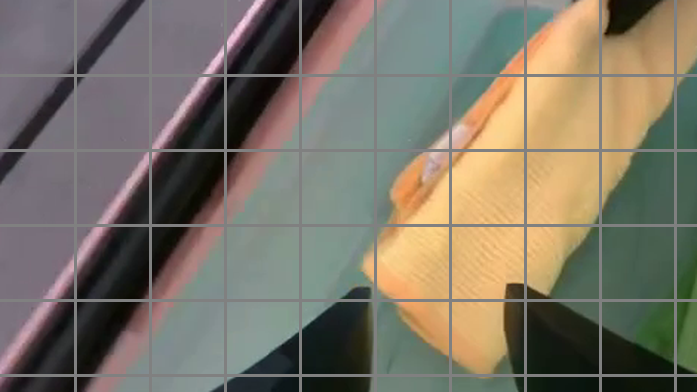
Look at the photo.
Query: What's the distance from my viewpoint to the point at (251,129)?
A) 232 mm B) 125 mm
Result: A) 232 mm
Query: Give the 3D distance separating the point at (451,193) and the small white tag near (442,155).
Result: 14 mm.
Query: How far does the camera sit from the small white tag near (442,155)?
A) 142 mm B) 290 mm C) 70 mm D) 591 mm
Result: A) 142 mm
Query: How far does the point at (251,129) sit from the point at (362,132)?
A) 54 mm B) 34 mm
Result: A) 54 mm
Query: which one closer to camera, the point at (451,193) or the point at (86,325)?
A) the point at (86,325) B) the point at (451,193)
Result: B) the point at (451,193)
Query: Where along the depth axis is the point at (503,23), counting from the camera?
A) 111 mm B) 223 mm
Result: B) 223 mm
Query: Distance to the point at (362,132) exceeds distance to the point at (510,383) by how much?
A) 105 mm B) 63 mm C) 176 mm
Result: B) 63 mm
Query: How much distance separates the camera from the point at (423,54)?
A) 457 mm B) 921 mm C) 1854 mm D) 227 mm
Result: D) 227 mm
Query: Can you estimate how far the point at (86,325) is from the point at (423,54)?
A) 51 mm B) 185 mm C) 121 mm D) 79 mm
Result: B) 185 mm
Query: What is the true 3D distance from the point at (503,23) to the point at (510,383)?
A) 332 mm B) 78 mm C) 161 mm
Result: C) 161 mm
